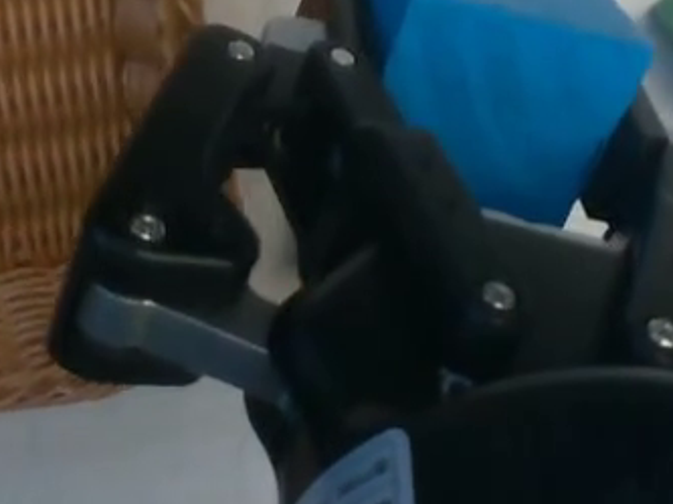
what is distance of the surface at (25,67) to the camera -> 0.427m or so.
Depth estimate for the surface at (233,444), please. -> That's 0.522m.
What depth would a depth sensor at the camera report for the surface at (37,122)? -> Depth: 0.435m.
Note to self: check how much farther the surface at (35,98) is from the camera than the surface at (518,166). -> 0.216m, approximately.
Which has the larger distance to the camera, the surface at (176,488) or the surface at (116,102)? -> The surface at (176,488).
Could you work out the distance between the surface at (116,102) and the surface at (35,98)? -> The distance is about 0.028m.
